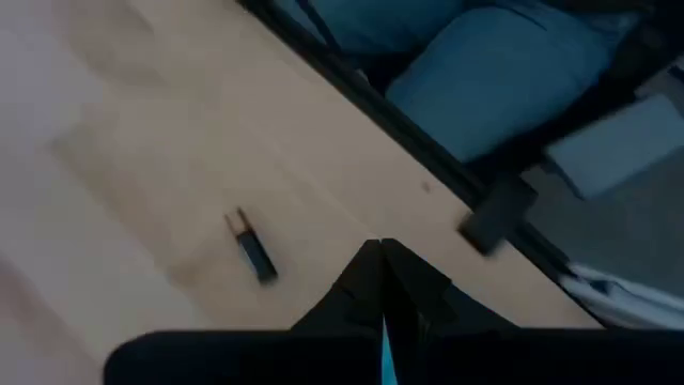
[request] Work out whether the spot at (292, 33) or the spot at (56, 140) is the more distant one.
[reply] the spot at (292, 33)
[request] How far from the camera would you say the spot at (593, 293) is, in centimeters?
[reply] 19.9 centimeters
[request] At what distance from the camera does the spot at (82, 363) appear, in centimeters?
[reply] 15.5 centimeters
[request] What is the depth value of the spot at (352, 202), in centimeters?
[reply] 20.4 centimeters
